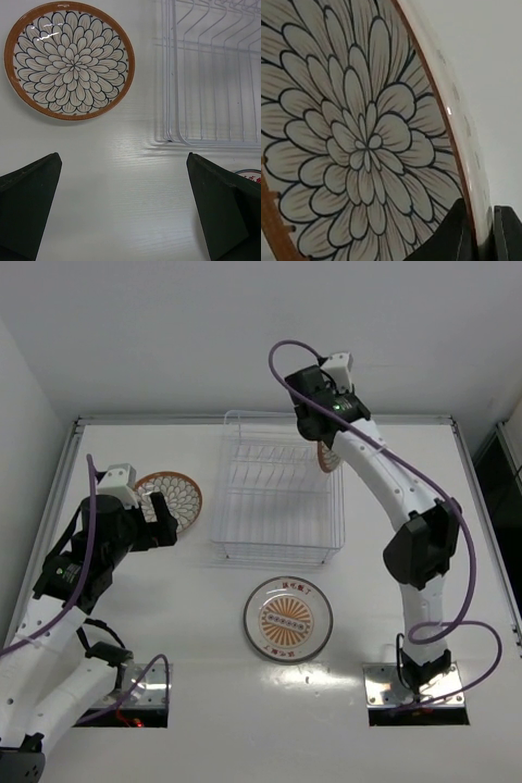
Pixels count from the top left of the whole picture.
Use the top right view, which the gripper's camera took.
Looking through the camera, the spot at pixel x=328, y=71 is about 20.4 centimeters away.
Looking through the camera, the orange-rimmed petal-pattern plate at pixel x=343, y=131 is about 21.4 centimeters away.
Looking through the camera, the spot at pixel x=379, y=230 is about 21.0 centimeters away.
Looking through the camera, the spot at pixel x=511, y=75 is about 47.2 centimeters away.
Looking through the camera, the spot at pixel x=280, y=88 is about 23.5 centimeters away.
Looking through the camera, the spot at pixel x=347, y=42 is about 18.3 centimeters away.
